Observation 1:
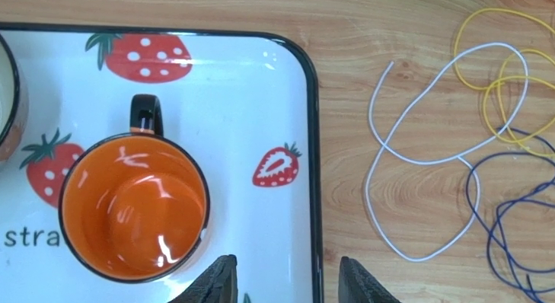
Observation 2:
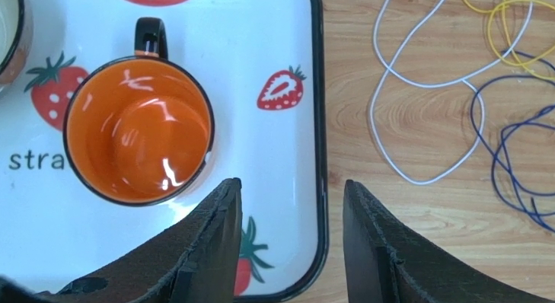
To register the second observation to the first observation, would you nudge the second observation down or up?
down
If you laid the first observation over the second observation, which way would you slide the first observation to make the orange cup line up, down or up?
up
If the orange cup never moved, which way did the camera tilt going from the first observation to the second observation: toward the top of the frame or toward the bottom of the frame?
toward the bottom of the frame
